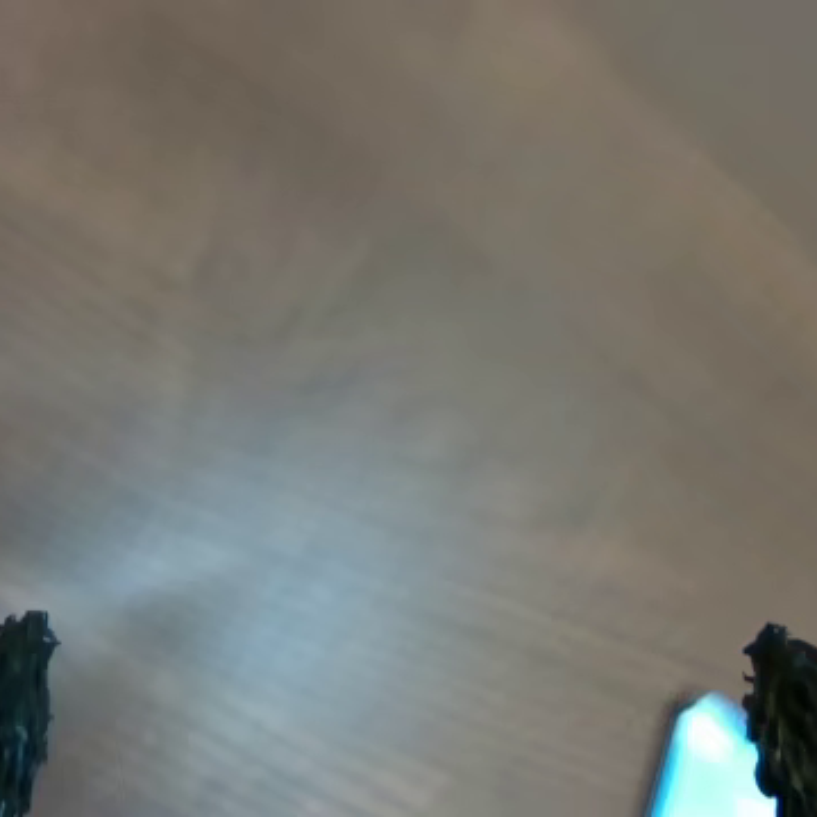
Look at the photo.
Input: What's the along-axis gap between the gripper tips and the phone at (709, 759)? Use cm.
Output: About 13.9 cm.
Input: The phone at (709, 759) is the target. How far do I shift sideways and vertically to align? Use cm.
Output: Right: 12.6 cm; down: 19.3 cm.
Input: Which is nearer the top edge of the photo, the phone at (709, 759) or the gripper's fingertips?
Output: The gripper's fingertips.
